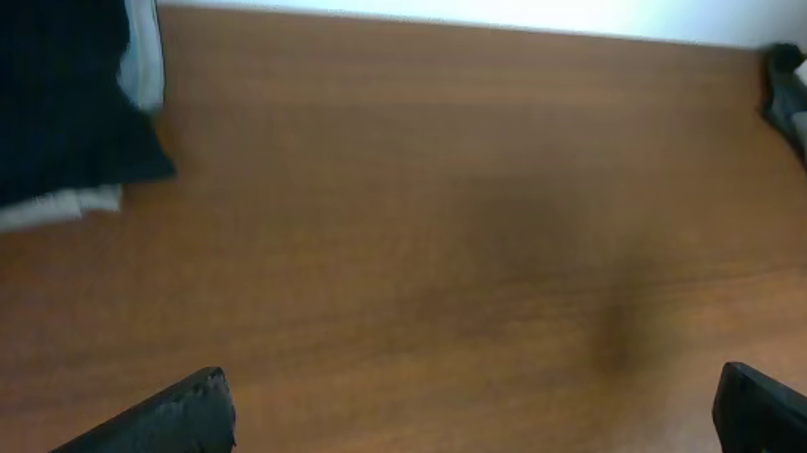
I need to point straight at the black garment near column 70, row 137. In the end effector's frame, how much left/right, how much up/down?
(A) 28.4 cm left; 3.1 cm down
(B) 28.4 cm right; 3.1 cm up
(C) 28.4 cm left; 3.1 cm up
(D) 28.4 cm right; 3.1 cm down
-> (A)
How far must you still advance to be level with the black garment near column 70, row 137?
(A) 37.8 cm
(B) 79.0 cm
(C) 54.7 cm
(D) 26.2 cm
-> (D)
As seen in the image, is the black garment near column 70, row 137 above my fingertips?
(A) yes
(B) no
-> (A)
